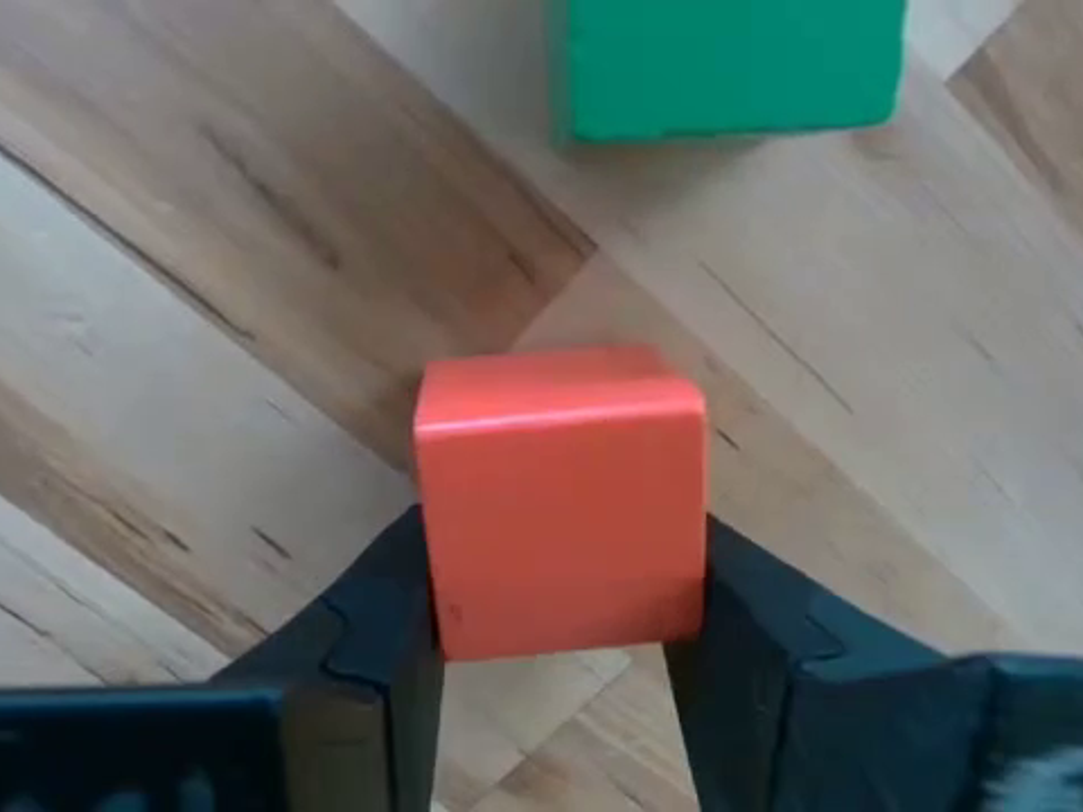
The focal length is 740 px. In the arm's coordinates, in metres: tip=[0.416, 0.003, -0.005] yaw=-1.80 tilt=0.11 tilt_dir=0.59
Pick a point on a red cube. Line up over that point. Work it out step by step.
Red cube: pixel (562, 497)
Where the gripper would land: (545, 531)
Offset right in the image ≈ 0.001 m
Offset up in the image ≈ 0.018 m
Image right, in the arm's axes = (cos(yaw), sin(yaw)) = (cos(-1.80), sin(-1.80)) = (-0.227, -0.974)
Image up, in the arm's axes = (-sin(yaw), cos(yaw)) = (0.974, -0.227)
Move = offset right × image right + offset up × image up = 0.001 × (-0.227, -0.974) + 0.018 × (0.974, -0.227) = (0.017, -0.005) m
Goal = tip + move = (0.416, 0.003) + (0.017, -0.005) = (0.433, -0.002) m
Distance to move = √(0.017² + (-0.005)²) = 0.018 m
Already lined up (within 0.02 m)? 0.018 < 0.02, so yes
